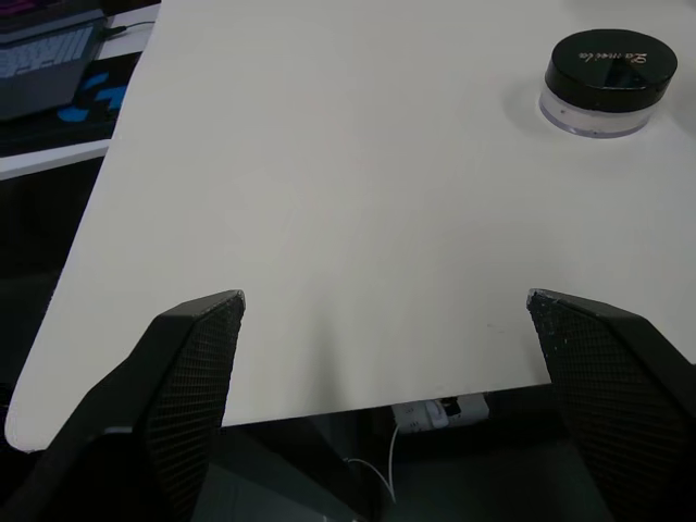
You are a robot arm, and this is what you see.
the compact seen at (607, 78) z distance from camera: 186 mm
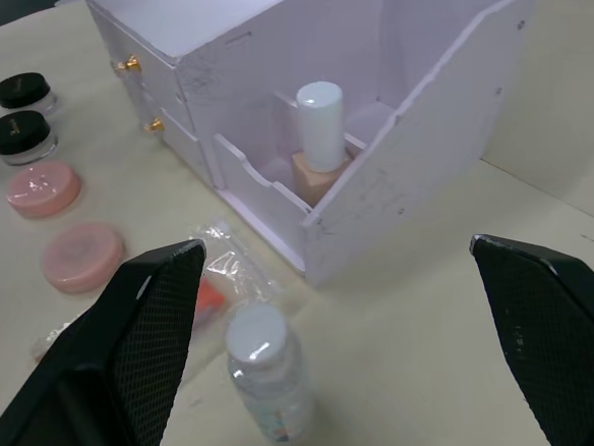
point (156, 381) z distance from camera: 70 mm
